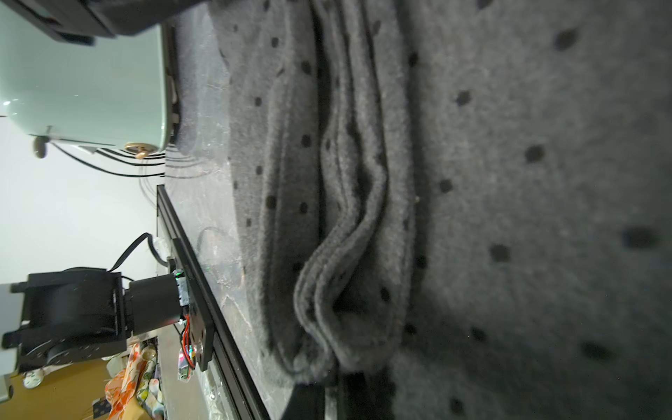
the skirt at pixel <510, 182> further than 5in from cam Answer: No.
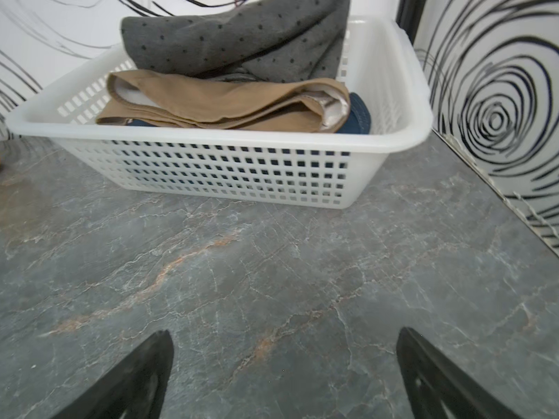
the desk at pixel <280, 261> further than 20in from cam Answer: No.
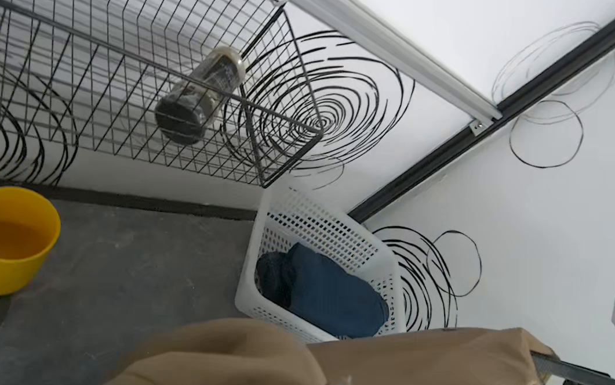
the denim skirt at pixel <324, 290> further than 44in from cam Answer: No.
